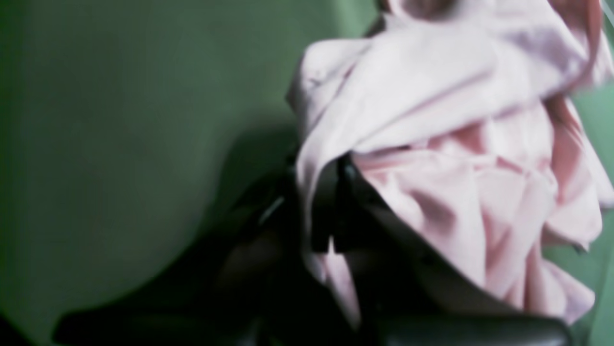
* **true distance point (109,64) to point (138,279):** 12.6 cm
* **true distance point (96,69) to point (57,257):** 10.7 cm
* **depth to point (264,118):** 17.7 cm
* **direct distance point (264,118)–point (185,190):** 6.8 cm
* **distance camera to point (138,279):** 14.3 cm
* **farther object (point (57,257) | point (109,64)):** Point (109,64)
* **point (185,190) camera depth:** 15.7 cm
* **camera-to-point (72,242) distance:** 13.6 cm
